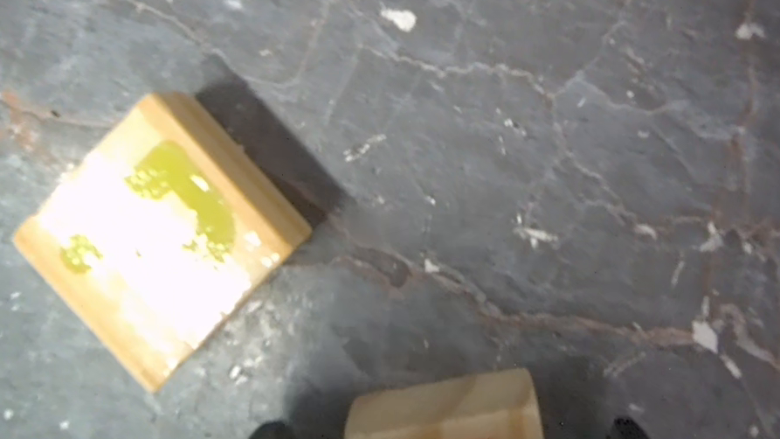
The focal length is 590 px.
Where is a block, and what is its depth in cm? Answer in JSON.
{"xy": [164, 229], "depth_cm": 8.4}
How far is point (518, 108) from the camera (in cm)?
9.9
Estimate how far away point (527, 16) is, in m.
0.098
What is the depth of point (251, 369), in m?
0.100
